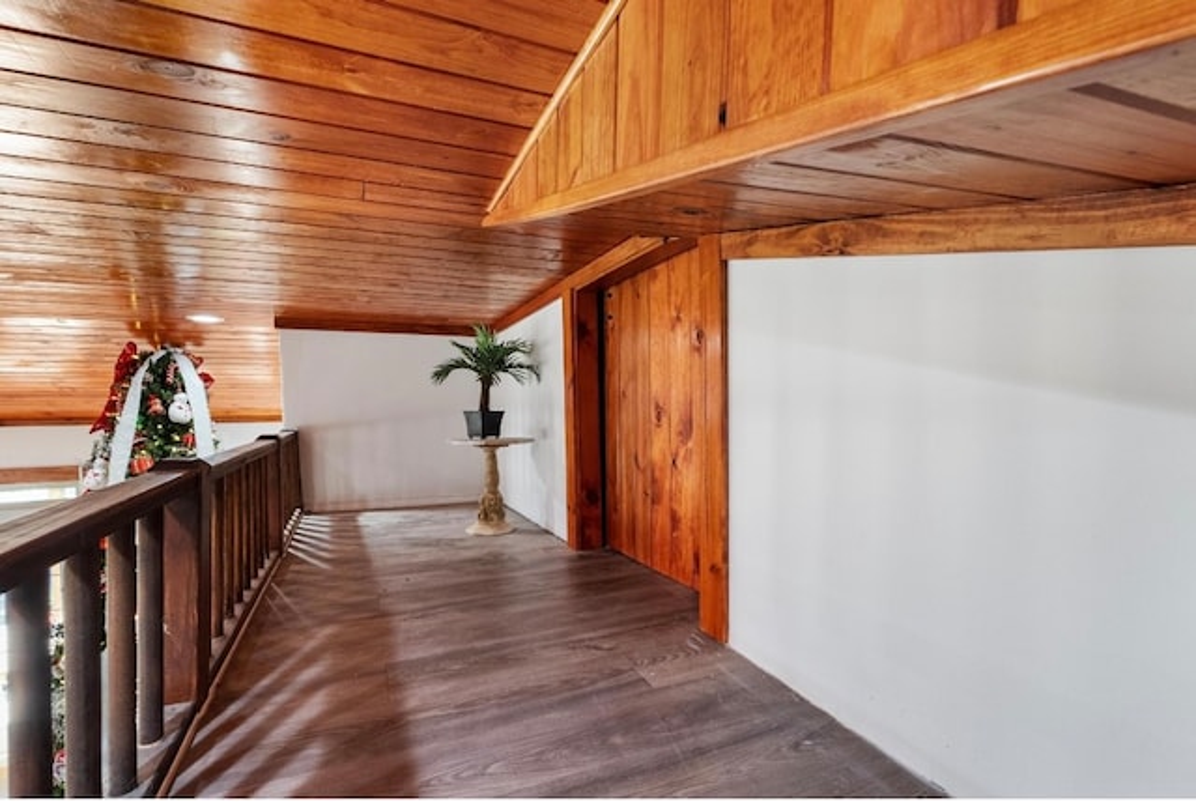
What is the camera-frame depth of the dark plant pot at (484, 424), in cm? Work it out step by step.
Opposite edges: (463, 415), (504, 415)
Real size across the view ≈ 28.0 cm
Size in pixels = 504 - 463 = 41 px
Focal length ≈ 560 px
Depth = focal length * real size / size in pixels = 560 * 28.0 / 41 = 382.4 cm
